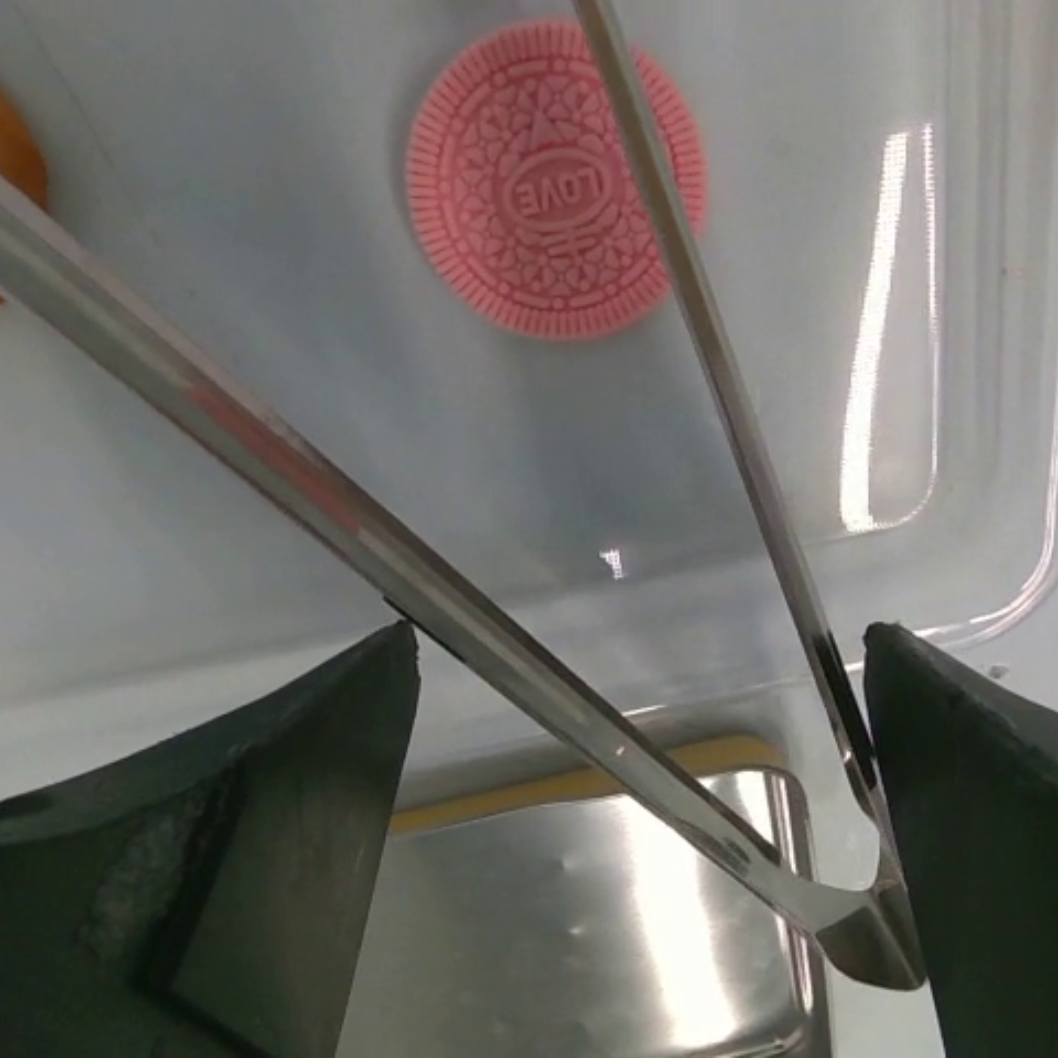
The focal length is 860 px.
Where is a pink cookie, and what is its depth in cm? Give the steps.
Pixel: (523, 197)
Edges: (418, 229), (622, 158)
Apparent size = √((622 − 418)² + (229 − 158)²) = 216 px
Actual size ≈ 3.2 cm
Depth = focal length × actual size / apparent size = 860 × 3.2 / 216 = 12.7 cm
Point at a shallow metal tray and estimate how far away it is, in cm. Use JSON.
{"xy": [547, 931], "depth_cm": 20.3}
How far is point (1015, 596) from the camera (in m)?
0.183
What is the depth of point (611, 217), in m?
0.132
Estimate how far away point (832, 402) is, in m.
0.156
